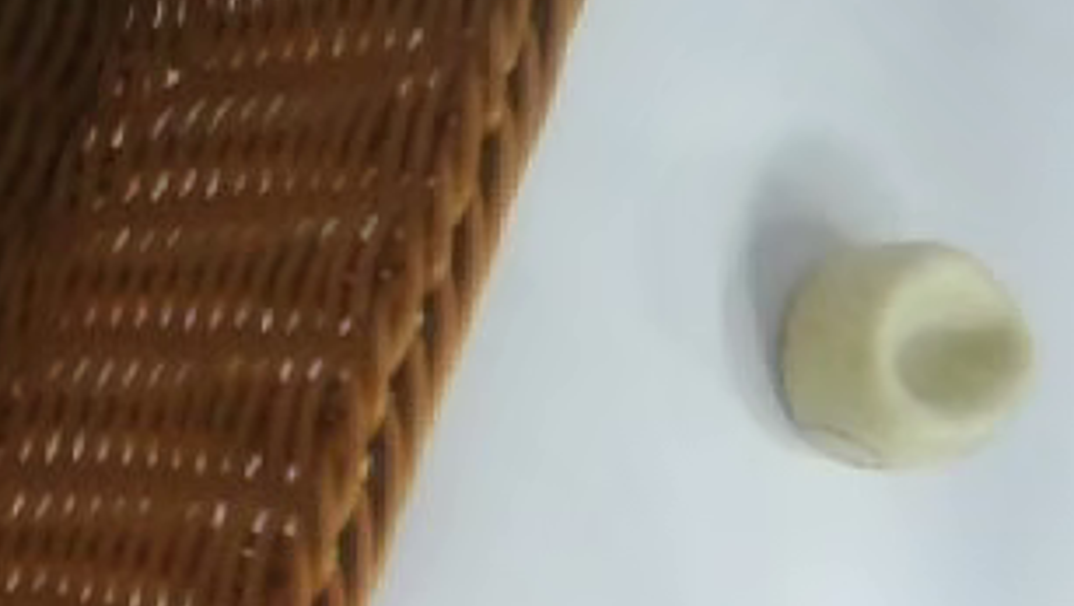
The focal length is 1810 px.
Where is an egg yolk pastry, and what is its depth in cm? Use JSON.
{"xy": [904, 348], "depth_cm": 41.7}
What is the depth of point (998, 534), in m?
0.500
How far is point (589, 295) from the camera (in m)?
0.397
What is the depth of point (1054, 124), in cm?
50.6
